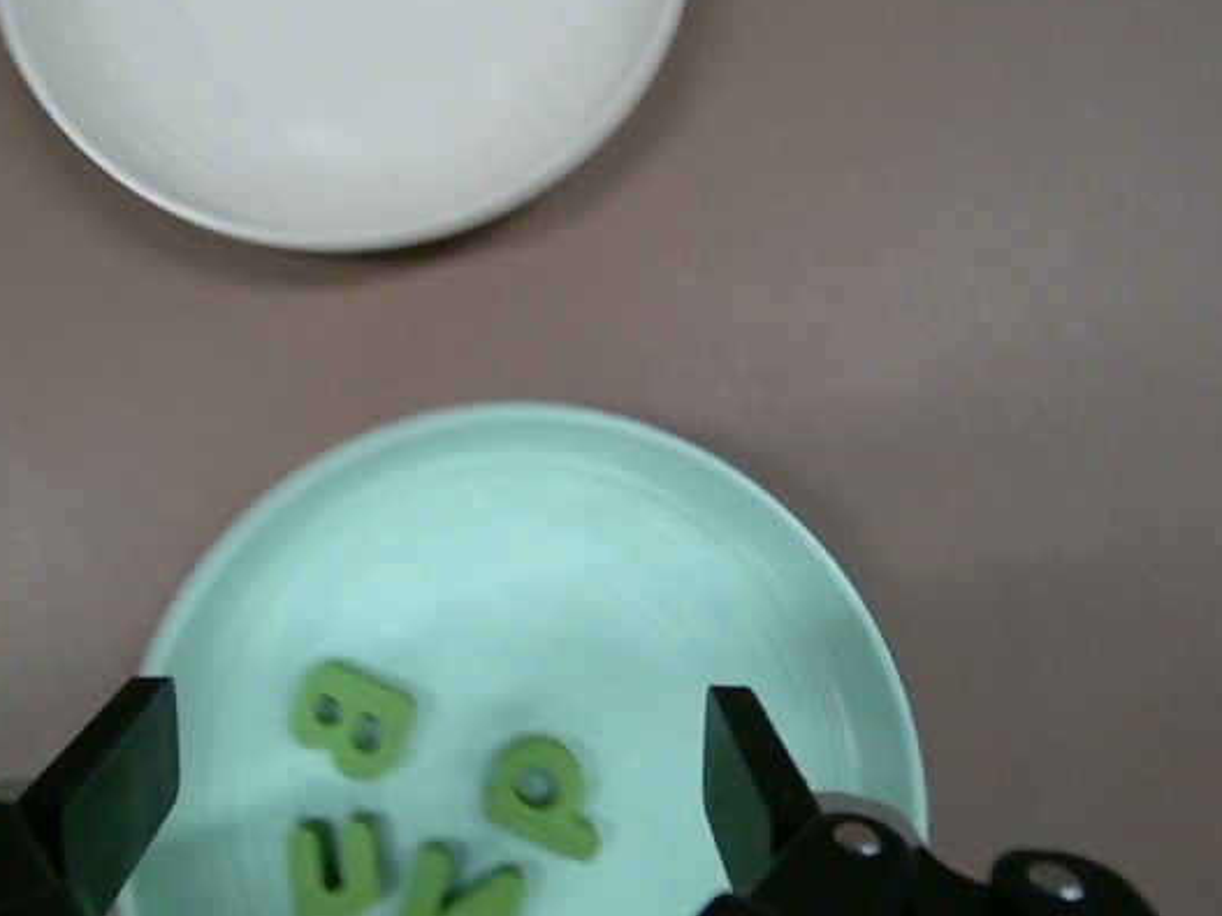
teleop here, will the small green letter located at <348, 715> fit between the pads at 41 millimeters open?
yes

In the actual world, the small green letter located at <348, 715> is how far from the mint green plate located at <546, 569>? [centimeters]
Approximately 6.4 centimeters.

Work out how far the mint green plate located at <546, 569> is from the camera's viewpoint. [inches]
Around 9.6 inches.

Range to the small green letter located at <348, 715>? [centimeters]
Roughly 23.3 centimeters from the viewpoint.

